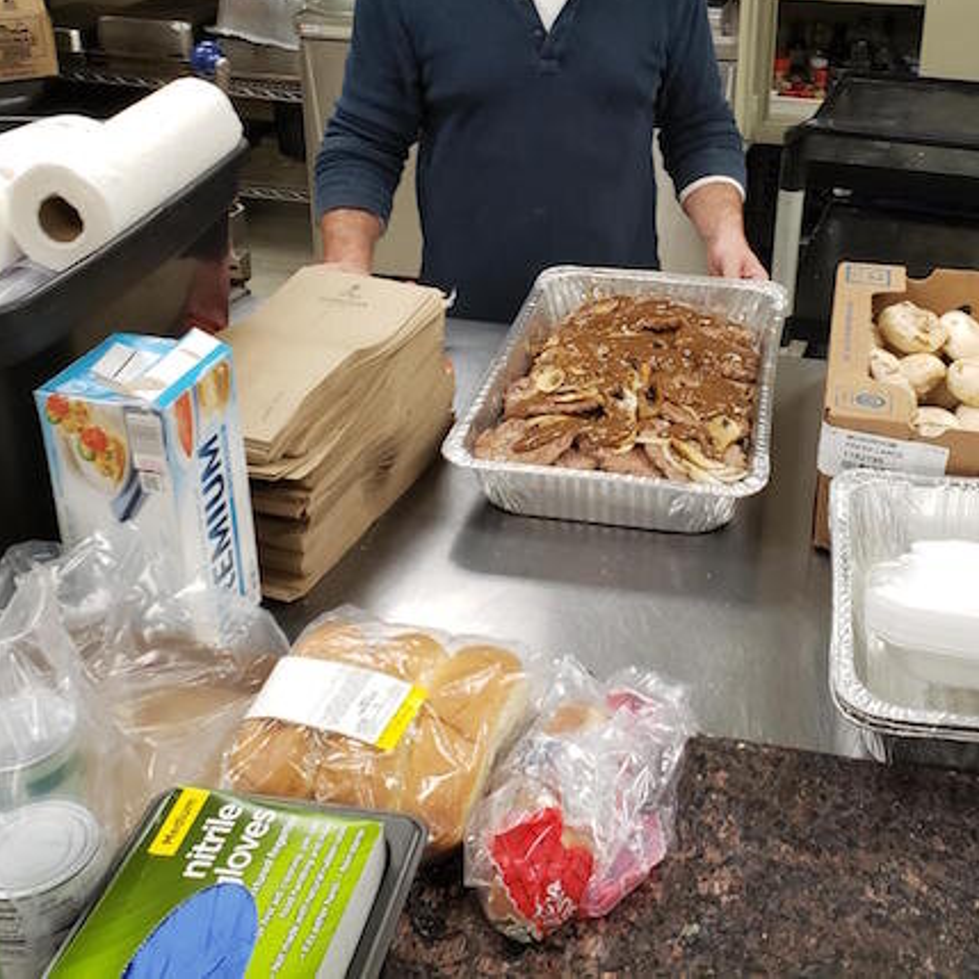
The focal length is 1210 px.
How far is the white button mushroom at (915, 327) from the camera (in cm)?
130.2
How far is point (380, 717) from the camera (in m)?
0.80
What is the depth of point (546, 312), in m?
1.20
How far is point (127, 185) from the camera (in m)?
1.00
